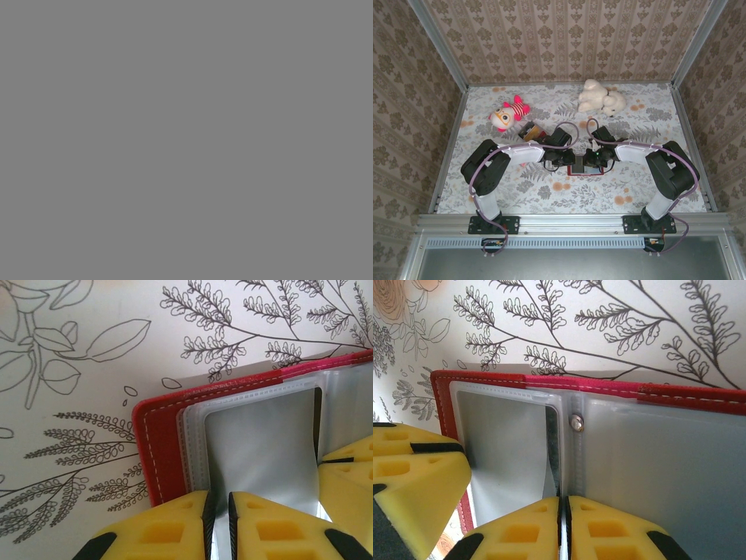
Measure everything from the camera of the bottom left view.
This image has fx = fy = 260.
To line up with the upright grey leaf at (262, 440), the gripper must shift right.
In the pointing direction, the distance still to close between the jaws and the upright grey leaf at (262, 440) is 0.017 meters.
